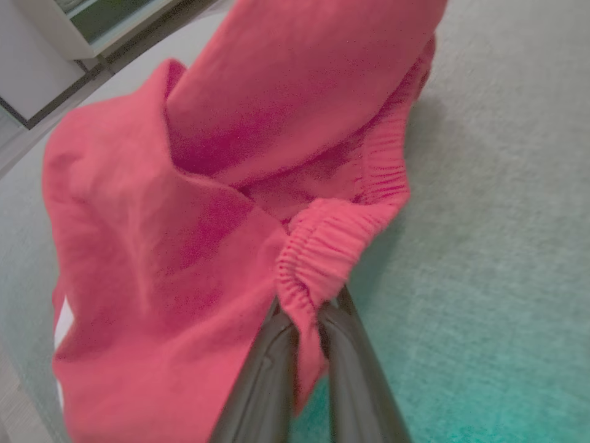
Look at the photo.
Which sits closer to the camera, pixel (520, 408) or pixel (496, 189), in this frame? Pixel (520, 408)
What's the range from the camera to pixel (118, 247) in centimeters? 11.6cm
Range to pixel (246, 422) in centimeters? 5.4cm
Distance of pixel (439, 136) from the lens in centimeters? 14.2cm
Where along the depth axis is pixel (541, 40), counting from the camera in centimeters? 15.7cm
